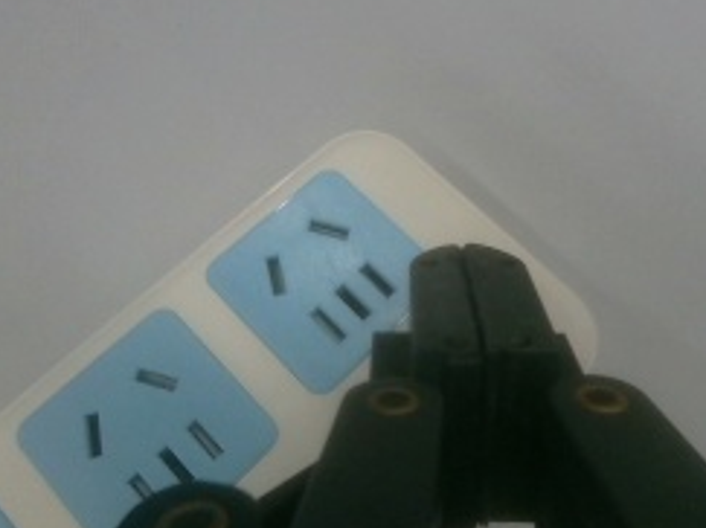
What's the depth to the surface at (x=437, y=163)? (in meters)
Around 0.164m.
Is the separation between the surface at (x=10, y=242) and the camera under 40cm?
Yes
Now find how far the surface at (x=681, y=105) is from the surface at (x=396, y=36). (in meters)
My estimate is 0.082m.
